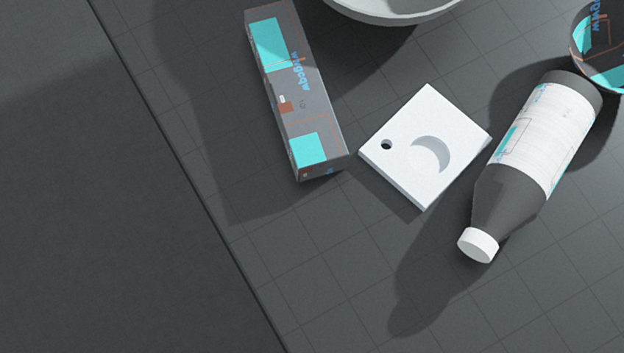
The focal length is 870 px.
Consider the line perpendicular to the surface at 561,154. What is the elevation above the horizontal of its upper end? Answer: 50 deg.
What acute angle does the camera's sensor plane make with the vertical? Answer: 69 deg.
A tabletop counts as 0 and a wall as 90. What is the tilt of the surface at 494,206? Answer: 28 deg.
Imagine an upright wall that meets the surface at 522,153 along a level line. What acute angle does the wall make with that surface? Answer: 71 deg.
